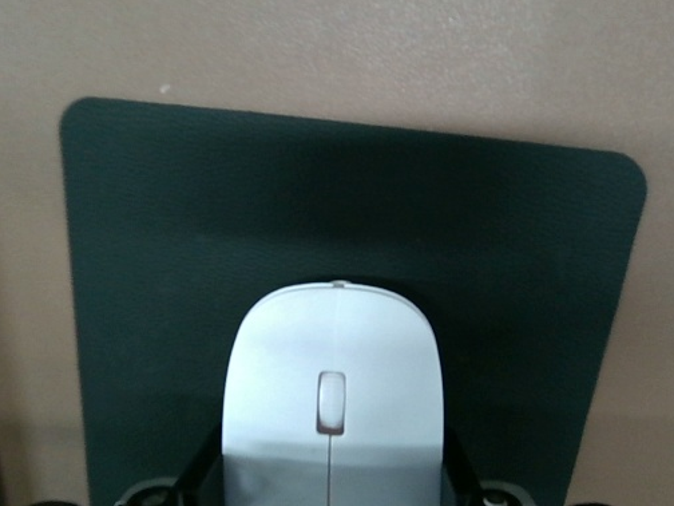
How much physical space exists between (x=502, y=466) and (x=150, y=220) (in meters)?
0.134

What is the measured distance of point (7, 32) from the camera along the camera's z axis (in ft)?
0.472

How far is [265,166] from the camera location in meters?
0.145

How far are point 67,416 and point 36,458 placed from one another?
0.91 inches

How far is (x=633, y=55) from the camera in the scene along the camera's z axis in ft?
0.410

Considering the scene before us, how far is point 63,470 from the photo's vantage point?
0.615 ft

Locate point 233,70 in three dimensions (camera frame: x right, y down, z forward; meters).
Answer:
(-0.027, -0.048, 0.139)

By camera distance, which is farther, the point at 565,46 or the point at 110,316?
the point at 110,316

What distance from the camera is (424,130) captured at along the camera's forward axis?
0.136 m

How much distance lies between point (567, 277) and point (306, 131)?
0.083m

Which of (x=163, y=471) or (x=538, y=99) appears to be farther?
(x=163, y=471)

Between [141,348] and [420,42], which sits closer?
[420,42]

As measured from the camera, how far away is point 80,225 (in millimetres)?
158

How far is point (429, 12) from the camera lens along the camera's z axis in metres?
0.129

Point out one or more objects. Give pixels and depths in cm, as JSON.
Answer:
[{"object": "black mat", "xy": [137, 264], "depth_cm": 15.9}, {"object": "white mouse", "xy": [332, 384], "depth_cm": 14.2}]

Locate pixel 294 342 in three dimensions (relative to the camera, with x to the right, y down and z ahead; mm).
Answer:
(-11, 24, 142)

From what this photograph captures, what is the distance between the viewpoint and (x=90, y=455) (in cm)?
18.3
